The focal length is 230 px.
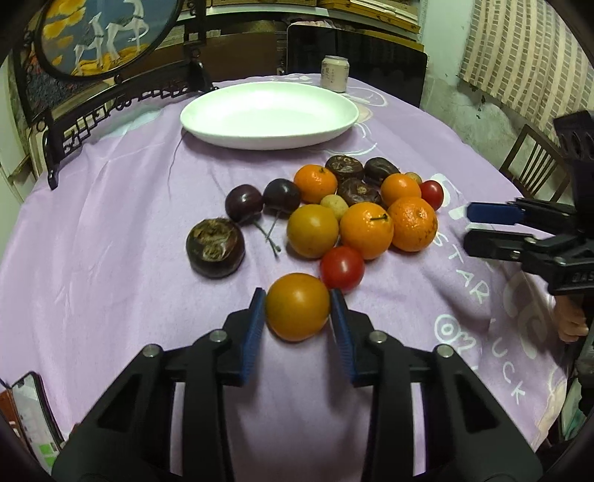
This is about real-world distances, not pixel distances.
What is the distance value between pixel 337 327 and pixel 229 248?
0.083 meters

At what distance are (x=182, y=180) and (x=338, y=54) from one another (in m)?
2.498

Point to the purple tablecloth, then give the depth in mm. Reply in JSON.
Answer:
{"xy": [123, 230], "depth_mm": 163}

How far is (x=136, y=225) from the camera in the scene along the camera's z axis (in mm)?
168

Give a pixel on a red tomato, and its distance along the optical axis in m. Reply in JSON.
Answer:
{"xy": [342, 268], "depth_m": 0.132}

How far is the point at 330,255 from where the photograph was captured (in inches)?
5.40

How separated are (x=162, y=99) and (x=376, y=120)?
45.1 centimetres

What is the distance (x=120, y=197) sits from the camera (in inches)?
7.48

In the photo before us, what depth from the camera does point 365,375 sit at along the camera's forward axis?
0.064m

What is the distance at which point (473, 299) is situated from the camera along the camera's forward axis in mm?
144

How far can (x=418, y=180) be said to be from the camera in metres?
0.209

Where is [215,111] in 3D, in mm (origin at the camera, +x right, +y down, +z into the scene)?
(-132, -200, 311)

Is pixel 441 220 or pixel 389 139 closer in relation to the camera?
pixel 441 220

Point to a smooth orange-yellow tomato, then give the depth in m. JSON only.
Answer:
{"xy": [298, 306], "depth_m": 0.108}

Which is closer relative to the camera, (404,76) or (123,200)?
(123,200)

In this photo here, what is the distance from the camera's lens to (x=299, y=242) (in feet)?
0.487

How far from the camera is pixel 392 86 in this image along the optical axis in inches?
52.61

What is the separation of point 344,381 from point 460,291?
122 millimetres

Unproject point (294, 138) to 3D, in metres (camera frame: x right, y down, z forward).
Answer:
(-0.002, -0.098, 0.216)

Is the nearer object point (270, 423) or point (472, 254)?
point (270, 423)

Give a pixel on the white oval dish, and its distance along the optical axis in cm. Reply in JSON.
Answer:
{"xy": [269, 113], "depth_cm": 32.4}
